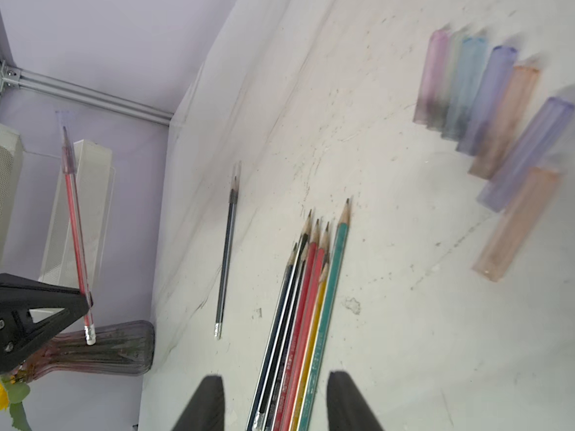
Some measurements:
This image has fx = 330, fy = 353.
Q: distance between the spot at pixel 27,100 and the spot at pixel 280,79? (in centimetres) Around 73.7 cm
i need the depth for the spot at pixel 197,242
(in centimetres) Around 52.7 cm
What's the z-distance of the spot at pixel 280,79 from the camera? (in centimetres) Around 35.0 cm
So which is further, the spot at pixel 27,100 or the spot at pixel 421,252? The spot at pixel 27,100
